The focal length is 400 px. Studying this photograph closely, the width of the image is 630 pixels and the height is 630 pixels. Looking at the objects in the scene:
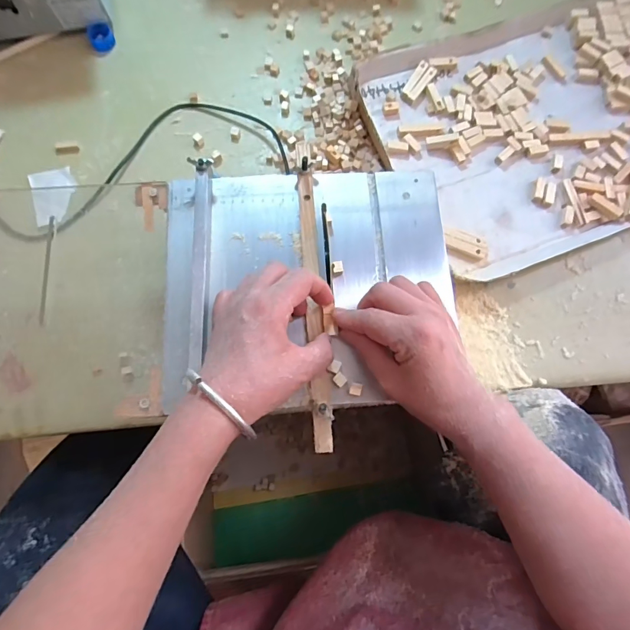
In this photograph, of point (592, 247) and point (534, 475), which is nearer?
point (534, 475)

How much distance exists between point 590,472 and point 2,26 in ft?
2.66

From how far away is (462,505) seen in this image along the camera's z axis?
387 millimetres

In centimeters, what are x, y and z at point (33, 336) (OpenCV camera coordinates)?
(-25.6, 2.0, 36.6)

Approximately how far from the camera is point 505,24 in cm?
54.9

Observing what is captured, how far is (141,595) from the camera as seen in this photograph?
0.25 metres

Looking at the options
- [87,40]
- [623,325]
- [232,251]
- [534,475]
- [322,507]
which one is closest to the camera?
[534,475]

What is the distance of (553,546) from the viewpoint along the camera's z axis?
0.27 m

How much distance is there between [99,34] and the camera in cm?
53.8

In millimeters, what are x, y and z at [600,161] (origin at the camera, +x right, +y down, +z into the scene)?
(356, -192, 503)

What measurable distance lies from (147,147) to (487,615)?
0.60 metres

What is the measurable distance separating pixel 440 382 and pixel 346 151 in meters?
0.34

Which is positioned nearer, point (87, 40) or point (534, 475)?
point (534, 475)

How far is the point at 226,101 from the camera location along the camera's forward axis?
526 millimetres

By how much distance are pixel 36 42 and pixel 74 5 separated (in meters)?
0.08

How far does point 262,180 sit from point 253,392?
229 mm

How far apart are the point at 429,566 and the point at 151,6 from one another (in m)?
0.76

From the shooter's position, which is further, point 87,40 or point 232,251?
point 87,40

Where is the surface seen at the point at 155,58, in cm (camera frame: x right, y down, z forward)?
(-21.4, -34.3, 54.0)

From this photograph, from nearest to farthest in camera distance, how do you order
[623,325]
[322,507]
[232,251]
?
[232,251] → [623,325] → [322,507]

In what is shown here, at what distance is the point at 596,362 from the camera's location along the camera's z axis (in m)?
0.45

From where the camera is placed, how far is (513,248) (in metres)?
0.48

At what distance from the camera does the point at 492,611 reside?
1.063 feet
